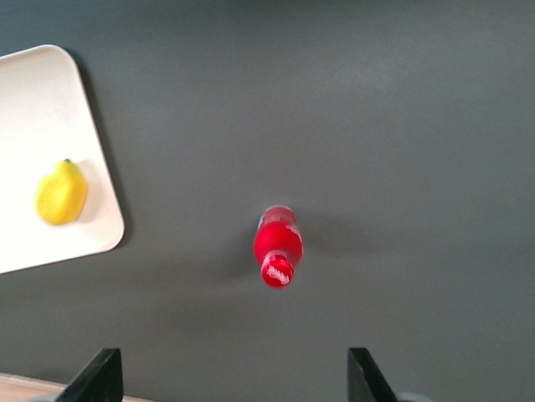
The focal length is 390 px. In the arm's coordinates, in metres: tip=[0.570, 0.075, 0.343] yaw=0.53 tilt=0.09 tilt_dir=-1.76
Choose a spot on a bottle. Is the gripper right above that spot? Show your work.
Bottle: at (277, 239)
Spot straight below the gripper: (261, 221)
Offset right in the image ~ 0.018 m
Offset up in the image ~ -0.006 m
Image right, in the arm's axes = (cos(yaw), sin(yaw)) = (cos(0.53), sin(0.53)) = (0.863, 0.506)
Image up, in the arm's axes = (-sin(yaw), cos(yaw)) = (-0.506, 0.863)
Move = offset right * image right + offset up * image up = 0.018 * (0.863, 0.506) + (-0.006) * (-0.506, 0.863) = (0.019, 0.004) m
Target = tip + move = (0.570, 0.075) + (0.019, 0.004) = (0.589, 0.079) m
Length of the move = sqrt(0.019**2 + 0.004**2) = 0.019 m
Lined up (within 0.02 m)? 0.019 < 0.02, so yes
